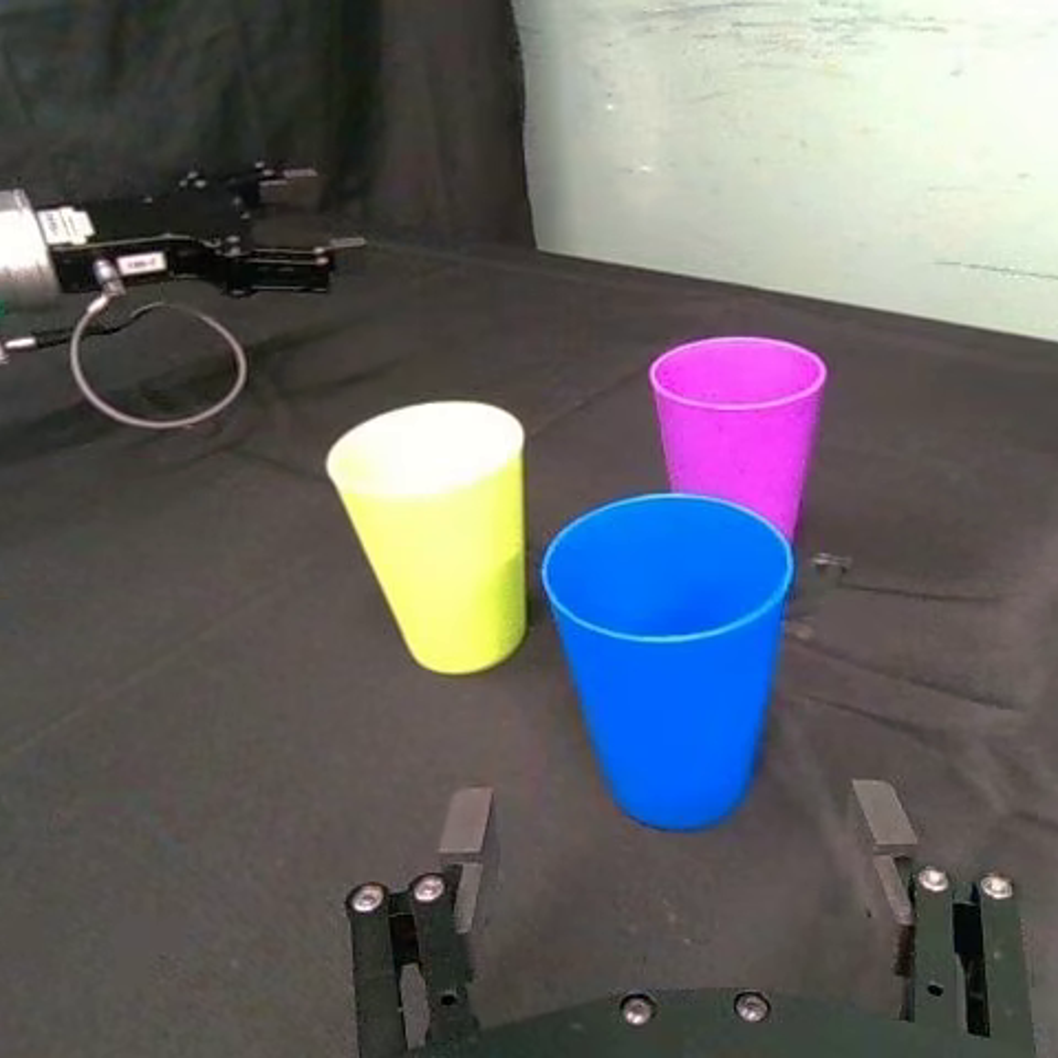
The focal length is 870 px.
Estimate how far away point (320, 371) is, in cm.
55.5
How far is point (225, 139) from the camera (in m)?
0.84
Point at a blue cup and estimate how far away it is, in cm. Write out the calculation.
Pixel: (664, 585)
Opposite edges: (622, 807), (682, 495)
Apparent span = √((682 - 622)² + (807 - 495)²) = 318 px
Physical span ≈ 9.2 cm
Distance = focal length · physical span / apparent span = 870 · 9.2 / 318 = 25.2 cm
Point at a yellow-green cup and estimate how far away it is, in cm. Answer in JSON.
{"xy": [444, 578], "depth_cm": 27.9}
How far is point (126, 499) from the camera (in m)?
0.44
